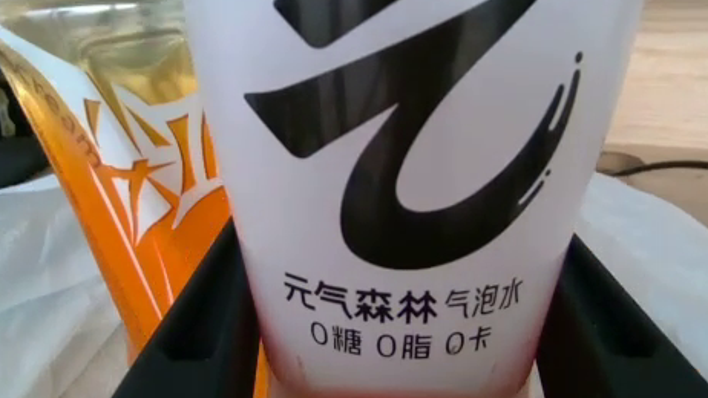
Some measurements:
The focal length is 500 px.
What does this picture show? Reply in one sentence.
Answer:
A white drink container with black Chinese writing is held up close between dark gripper fingers, with a shiny orange and gold package and white plastic behind it.
Measure the point at (x=111, y=182) to the white-labelled bottle at (x=402, y=182), straight line. Reply in plain English.
Answer:
My estimate is 95 millimetres.
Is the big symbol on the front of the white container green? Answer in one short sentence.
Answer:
No, the big symbol is black.
Estimate the true distance between the surface at (x=576, y=348) and the surface at (x=440, y=212). Reply in plain English.
Answer:
Around 38 millimetres, point to point.
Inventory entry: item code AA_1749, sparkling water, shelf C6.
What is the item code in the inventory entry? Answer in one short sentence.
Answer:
The item code is AA_1749.
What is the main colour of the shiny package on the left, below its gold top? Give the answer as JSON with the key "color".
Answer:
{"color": "orange"}
